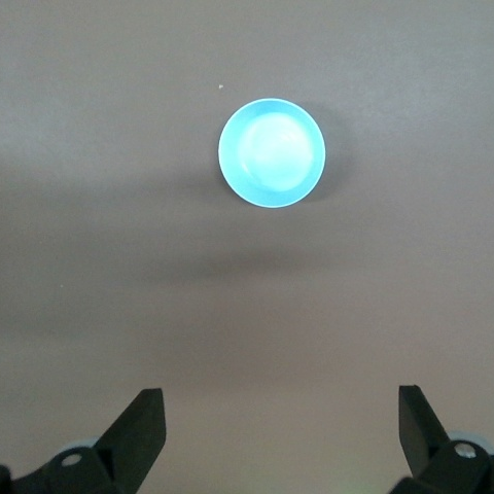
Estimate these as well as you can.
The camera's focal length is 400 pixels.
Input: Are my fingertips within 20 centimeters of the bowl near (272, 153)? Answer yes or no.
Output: no
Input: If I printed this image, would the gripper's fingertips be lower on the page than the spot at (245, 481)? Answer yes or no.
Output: no
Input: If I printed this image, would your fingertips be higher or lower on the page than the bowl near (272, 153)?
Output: lower
